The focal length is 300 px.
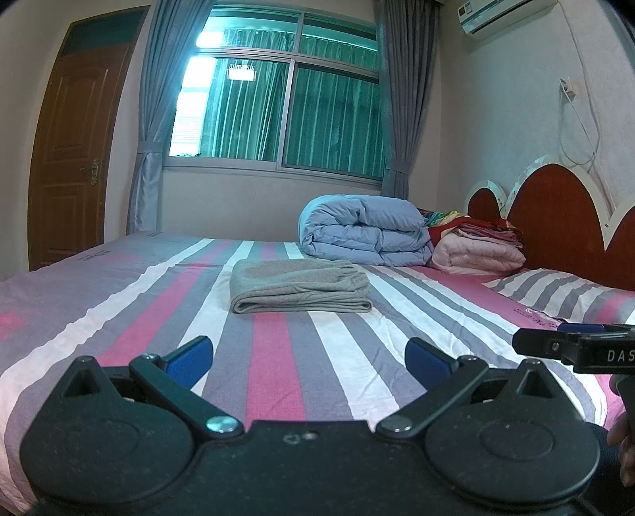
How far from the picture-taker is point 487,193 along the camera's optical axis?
4.815ft

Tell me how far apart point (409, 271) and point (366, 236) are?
0.215 meters

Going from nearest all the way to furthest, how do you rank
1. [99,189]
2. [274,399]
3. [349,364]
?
[274,399]
[349,364]
[99,189]

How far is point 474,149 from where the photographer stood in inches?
63.98

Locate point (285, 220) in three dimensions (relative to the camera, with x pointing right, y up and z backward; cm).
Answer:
(-17.1, 32.1, -190.2)

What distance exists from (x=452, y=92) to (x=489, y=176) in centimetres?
82.2

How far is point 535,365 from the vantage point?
7.5 cm

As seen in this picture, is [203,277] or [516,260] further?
[516,260]

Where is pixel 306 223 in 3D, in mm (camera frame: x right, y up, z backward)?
(-20, 174, -1100)

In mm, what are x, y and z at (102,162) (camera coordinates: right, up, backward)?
(-1382, 706, -1496)

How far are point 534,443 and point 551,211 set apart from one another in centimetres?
144.1

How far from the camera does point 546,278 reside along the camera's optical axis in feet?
2.568

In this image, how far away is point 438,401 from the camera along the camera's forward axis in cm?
6.8

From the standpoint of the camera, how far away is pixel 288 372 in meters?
0.329

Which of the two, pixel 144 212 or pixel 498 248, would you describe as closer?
pixel 498 248

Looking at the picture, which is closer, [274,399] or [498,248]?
[274,399]

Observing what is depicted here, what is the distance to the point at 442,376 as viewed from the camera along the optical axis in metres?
0.101

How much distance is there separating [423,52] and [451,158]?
3.050 feet

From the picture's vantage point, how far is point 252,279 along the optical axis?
60.1 cm

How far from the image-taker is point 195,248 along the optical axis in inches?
41.48

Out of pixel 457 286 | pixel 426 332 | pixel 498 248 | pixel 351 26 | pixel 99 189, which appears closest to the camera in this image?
pixel 426 332

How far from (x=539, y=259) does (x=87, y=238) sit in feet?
8.607

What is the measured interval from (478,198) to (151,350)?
180.0 centimetres
